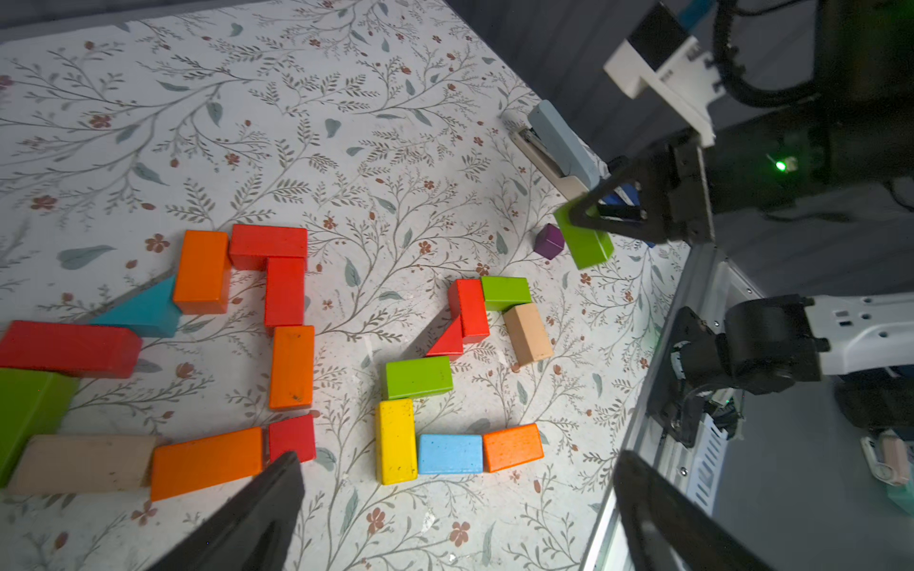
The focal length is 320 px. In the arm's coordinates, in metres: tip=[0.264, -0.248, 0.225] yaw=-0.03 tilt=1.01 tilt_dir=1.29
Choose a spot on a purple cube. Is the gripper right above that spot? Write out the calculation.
Purple cube: at (550, 241)
Going straight down, the gripper lands at: (368, 468)
Gap right in the image: about 0.198 m
Gap up in the image: about 0.241 m
Image right, in the arm's axes = (cos(yaw), sin(yaw)) = (cos(-0.03), sin(-0.03)) = (1.000, -0.030)
Image up, in the arm's axes = (-sin(yaw), cos(yaw)) = (0.030, 1.000)
Move = gap right * image right + gap up * image up = 0.198 * (1.000, -0.030) + 0.241 * (0.030, 1.000) = (0.205, 0.235) m
Target = tip + move = (0.264, -0.248) + (0.205, 0.235) = (0.469, -0.013) m
Distance to move = sqrt(0.205^2 + 0.235^2) = 0.312 m
Lined up (within 0.02 m)? 0.312 >= 0.02, so no
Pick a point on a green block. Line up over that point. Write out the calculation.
Green block: at (420, 377)
Going straight down, the gripper lands at: (368, 468)
Gap right in the image: about 0.034 m
Gap up in the image: about 0.066 m
Image right, in the arm's axes = (cos(yaw), sin(yaw)) = (cos(-0.03), sin(-0.03)) = (1.000, -0.030)
Image up, in the arm's axes = (-sin(yaw), cos(yaw)) = (0.030, 1.000)
Move = gap right * image right + gap up * image up = 0.034 * (1.000, -0.030) + 0.066 * (0.030, 1.000) = (0.036, 0.065) m
Target = tip + move = (0.264, -0.248) + (0.036, 0.065) = (0.300, -0.183) m
Distance to move = sqrt(0.036^2 + 0.065^2) = 0.074 m
Already lined up (within 0.02 m)? 0.074 >= 0.02, so no
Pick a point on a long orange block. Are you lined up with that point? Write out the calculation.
Long orange block: at (204, 270)
Going straight down, the gripper lands at: (368, 468)
Gap right in the image: about -0.147 m
Gap up in the image: about 0.131 m
Image right, in the arm's axes = (cos(yaw), sin(yaw)) = (cos(-0.03), sin(-0.03)) = (1.000, -0.030)
Image up, in the arm's axes = (-sin(yaw), cos(yaw)) = (0.030, 1.000)
Move = gap right * image right + gap up * image up = -0.147 * (1.000, -0.030) + 0.131 * (0.030, 1.000) = (-0.143, 0.135) m
Target = tip + move = (0.264, -0.248) + (-0.143, 0.135) = (0.121, -0.113) m
Distance to move = sqrt((-0.143)^2 + 0.135^2) = 0.197 m
Lined up (within 0.02 m)? 0.197 >= 0.02, so no
